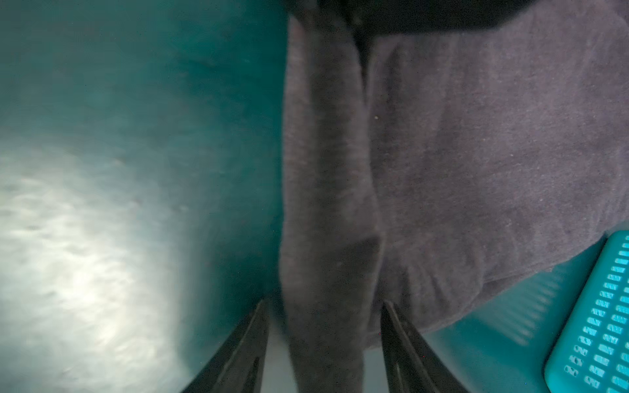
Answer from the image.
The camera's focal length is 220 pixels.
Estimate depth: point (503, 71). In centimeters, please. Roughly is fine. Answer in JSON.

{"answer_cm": 12}

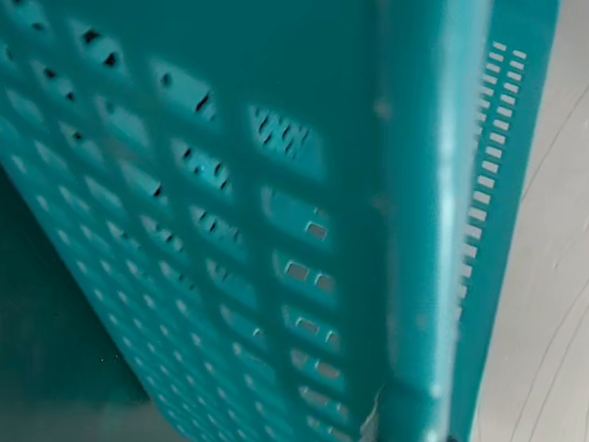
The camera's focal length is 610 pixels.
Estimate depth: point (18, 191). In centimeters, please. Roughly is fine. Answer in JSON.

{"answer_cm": 15}

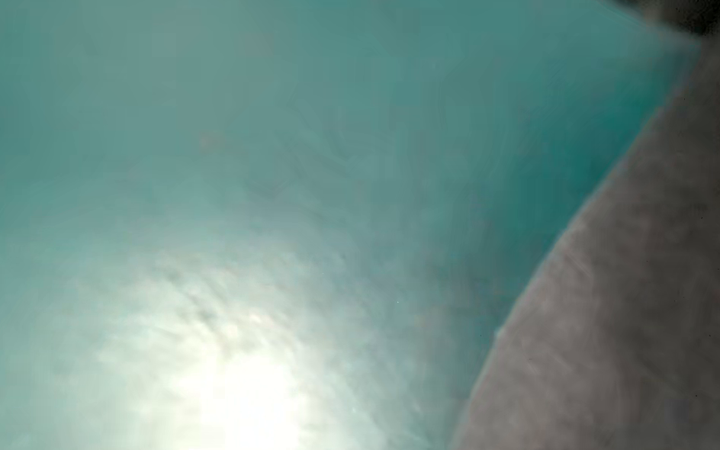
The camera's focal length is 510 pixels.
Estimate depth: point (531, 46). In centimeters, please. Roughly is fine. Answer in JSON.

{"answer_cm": 14}

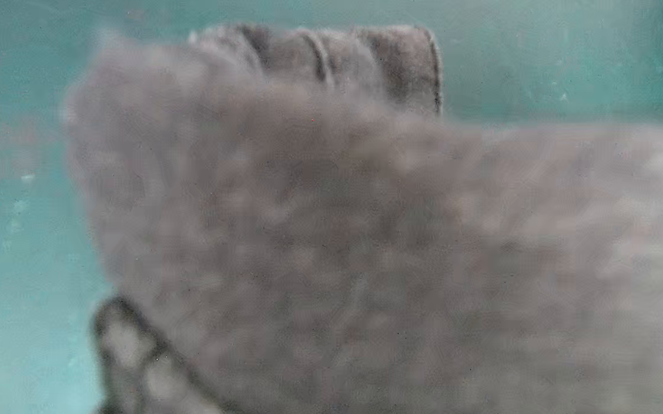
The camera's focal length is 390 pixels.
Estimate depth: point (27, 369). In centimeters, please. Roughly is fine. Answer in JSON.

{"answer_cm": 12}

